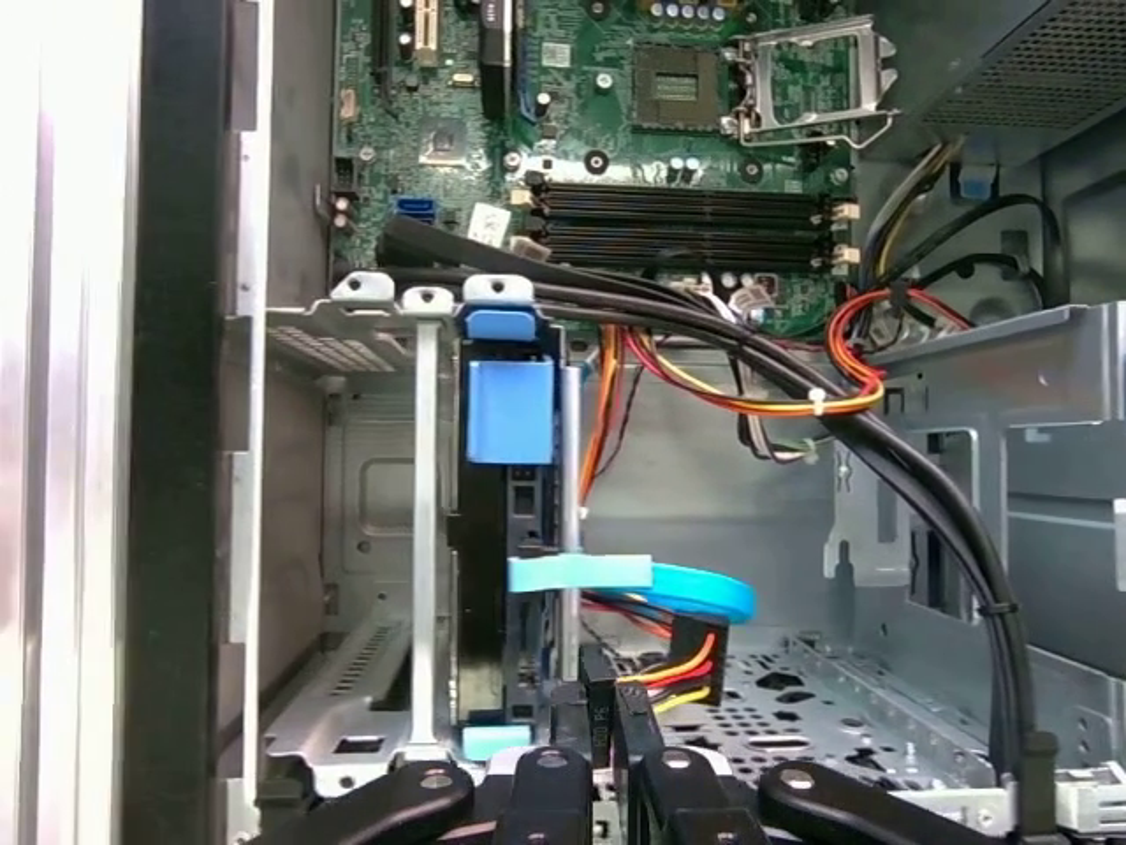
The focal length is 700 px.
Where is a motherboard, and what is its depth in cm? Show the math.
Position in the image: (553, 131)
Endpoints: (335, 161), (851, 169)
Apparent size = √((851 − 335)² + (169 − 161)²) = 516 px
True size ≈ 24.3 cm
Distance = focal length × true size / apparent size = 700 × 24.3 / 516 = 33.0 cm
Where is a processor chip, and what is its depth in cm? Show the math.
Position in the image: (674, 78)
Endpoints: (633, 86), (717, 89)
Apparent size = √((717 − 633)² + (89 − 86)²) = 84 px
True size ≈ 4.1 cm
Distance = focal length × true size / apparent size = 700 × 4.1 / 84 = 34.2 cm
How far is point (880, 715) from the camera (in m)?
0.244
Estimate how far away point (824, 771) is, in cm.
10.9
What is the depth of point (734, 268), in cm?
32.5
